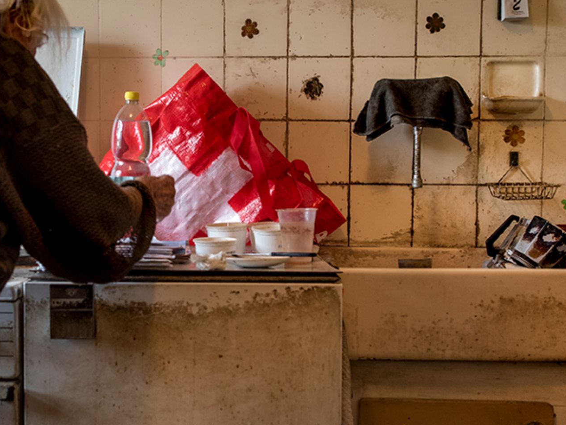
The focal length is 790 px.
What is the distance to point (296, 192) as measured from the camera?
92.0 inches

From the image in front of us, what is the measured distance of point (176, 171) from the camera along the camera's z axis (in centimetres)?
227

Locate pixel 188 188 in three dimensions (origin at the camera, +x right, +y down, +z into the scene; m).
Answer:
(-0.27, -0.07, 2.26)

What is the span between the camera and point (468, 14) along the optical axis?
2.54 m

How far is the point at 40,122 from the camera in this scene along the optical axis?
4.06 ft

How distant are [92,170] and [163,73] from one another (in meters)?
1.26

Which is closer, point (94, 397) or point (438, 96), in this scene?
point (94, 397)

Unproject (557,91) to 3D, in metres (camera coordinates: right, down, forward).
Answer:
(0.84, -0.37, 2.57)

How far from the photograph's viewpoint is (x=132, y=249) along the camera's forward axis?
58.5 inches

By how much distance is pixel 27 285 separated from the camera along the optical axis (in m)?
1.57

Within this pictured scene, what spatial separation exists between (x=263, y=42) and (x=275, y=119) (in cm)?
24

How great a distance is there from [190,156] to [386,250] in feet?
2.29

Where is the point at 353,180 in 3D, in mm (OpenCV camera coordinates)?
(216, -101, 2548)

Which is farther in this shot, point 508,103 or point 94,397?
point 508,103

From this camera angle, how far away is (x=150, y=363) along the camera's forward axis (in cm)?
158

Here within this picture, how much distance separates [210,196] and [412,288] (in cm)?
70

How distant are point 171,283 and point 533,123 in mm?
1461

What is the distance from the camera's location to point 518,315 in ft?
6.13

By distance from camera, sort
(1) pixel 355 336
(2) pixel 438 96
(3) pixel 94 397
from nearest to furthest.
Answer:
(3) pixel 94 397, (1) pixel 355 336, (2) pixel 438 96

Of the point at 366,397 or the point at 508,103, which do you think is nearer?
the point at 366,397

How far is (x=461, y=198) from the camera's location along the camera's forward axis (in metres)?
2.56

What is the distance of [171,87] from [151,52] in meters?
0.14

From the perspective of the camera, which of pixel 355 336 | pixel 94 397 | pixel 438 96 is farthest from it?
pixel 438 96
